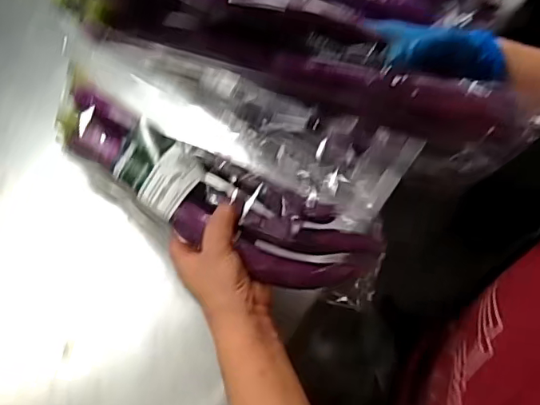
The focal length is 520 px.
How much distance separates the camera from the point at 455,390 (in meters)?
0.324

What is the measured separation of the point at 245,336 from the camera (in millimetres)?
403

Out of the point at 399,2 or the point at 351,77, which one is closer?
the point at 351,77

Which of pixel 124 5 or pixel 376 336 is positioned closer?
pixel 124 5

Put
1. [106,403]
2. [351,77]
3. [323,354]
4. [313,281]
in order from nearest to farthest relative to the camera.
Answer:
[351,77] < [313,281] < [106,403] < [323,354]

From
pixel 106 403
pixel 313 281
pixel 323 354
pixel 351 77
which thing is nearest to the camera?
pixel 351 77

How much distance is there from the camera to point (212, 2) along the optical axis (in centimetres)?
34.4

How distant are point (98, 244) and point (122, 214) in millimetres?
50

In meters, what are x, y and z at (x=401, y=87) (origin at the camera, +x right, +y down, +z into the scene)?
(0.092, -0.081, 0.368)

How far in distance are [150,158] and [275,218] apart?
0.123 meters

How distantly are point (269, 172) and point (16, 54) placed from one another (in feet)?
1.247

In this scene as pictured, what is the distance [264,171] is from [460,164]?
0.802 feet

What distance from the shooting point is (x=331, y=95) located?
14.77 inches

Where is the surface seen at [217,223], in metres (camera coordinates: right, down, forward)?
(-0.044, 0.017, 0.436)

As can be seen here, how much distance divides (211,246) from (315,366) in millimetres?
834

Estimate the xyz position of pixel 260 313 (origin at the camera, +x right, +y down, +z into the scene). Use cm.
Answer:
(-0.7, 8.9, 42.1)

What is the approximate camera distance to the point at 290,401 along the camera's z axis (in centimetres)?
37.9

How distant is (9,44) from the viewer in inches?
26.88

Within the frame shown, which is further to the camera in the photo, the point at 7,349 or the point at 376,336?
the point at 376,336

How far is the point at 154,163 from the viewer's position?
0.464 m

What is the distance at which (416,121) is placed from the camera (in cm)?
38.6

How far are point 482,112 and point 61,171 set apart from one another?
0.487m

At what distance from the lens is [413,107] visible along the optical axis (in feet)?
1.233
